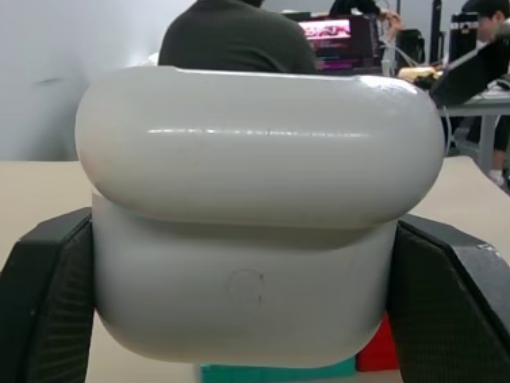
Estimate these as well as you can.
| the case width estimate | 4.9 cm |
